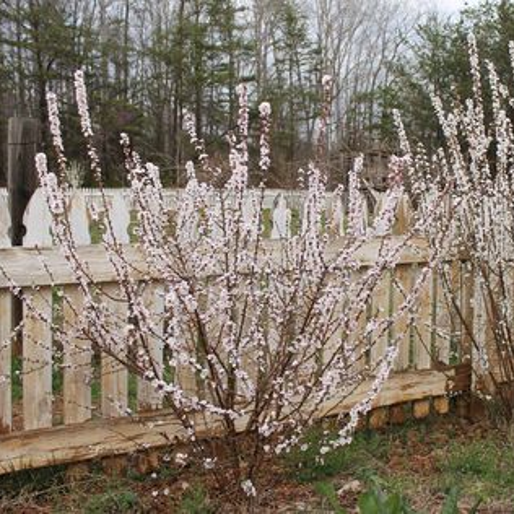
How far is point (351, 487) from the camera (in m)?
2.89
